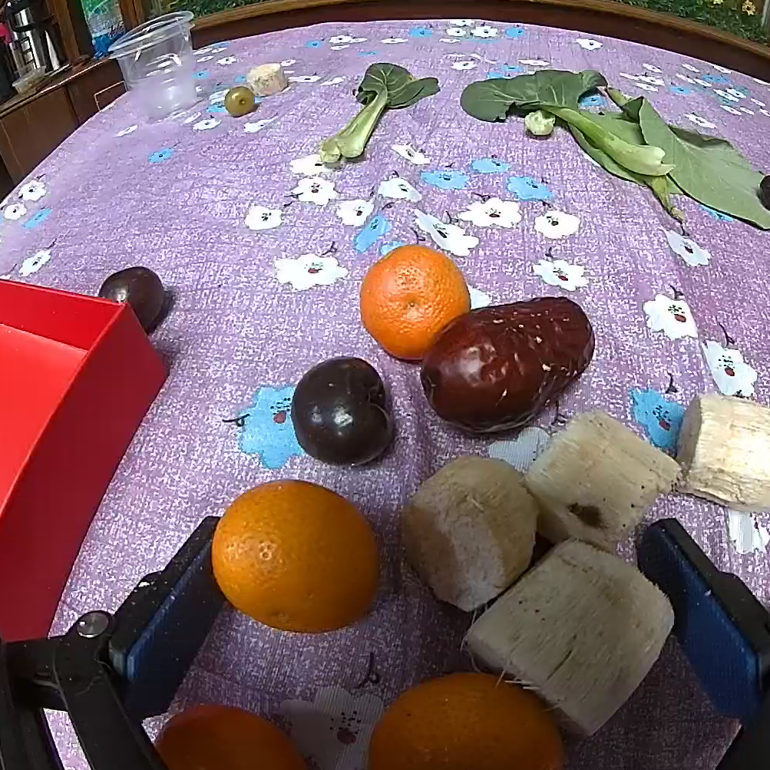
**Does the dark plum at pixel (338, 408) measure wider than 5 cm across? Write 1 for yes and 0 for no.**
0

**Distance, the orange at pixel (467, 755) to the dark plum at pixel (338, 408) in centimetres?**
8.3 cm

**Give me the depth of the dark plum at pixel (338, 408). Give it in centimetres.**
11.4 cm

